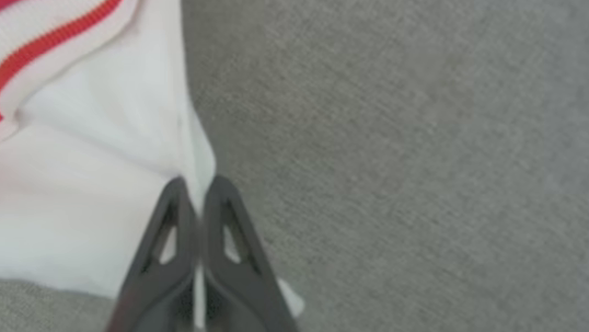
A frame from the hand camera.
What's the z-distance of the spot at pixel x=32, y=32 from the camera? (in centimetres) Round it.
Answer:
About 13 cm from the camera.
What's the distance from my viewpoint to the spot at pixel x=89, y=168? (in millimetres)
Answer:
Roughly 144 mm from the viewpoint.
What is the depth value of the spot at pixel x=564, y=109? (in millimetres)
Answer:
Looks like 209 mm.
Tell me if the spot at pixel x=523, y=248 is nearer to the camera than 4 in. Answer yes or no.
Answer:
No.
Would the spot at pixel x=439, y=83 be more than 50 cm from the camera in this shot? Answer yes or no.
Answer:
No.
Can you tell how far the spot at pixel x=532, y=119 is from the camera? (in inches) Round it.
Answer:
Approximately 8 in.
